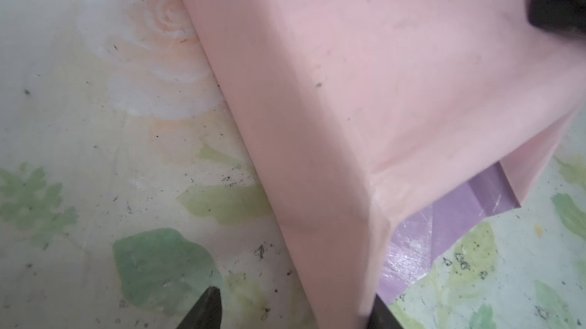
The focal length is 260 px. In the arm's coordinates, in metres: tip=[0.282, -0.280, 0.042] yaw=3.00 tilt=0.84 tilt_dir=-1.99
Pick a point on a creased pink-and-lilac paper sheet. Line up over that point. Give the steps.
Creased pink-and-lilac paper sheet: pixel (393, 81)
Going straight down, the gripper lands at: (269, 292)
Error right in the picture: about 0.014 m
Error up in the picture: about 0.058 m
Picture right, in the arm's axes = (cos(yaw), sin(yaw)) = (cos(3.00), sin(3.00)) = (-0.990, 0.141)
Picture up, in the arm's axes = (-sin(yaw), cos(yaw)) = (-0.141, -0.990)
Move = error right * picture right + error up * picture up = 0.014 * (-0.990, 0.141) + 0.058 * (-0.141, -0.990) = (-0.022, -0.055) m
New position = tip + move = (0.282, -0.280) + (-0.022, -0.055) = (0.260, -0.335) m
Length of the move = sqrt((-0.022)^2 + (-0.055)^2) = 0.059 m
Lined up before the move (within 0.02 m)? 0.059 >= 0.02, so no
